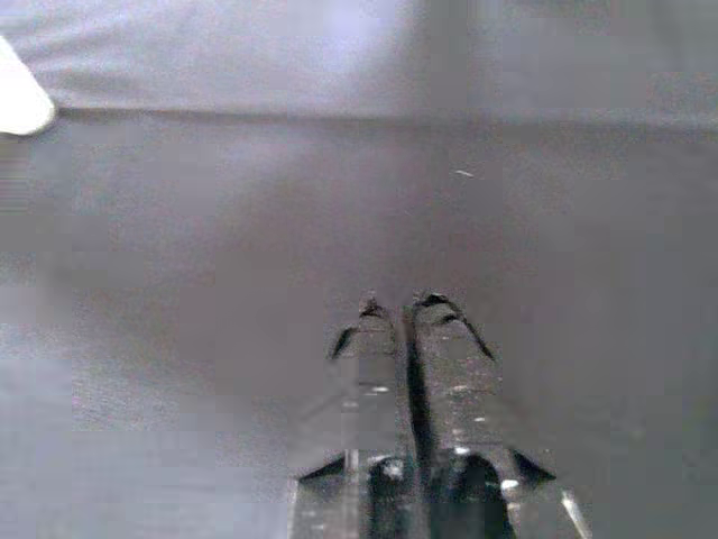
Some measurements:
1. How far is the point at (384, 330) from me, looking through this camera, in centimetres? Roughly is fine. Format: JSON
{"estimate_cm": 8}
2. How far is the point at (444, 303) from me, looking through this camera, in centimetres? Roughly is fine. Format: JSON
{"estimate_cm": 9}
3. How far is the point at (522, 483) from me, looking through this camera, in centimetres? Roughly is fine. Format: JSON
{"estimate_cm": 6}
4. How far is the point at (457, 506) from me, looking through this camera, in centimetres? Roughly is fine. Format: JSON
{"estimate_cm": 6}
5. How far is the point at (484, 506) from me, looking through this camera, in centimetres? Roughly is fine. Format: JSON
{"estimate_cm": 6}
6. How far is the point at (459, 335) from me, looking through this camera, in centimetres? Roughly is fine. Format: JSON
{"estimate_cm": 7}
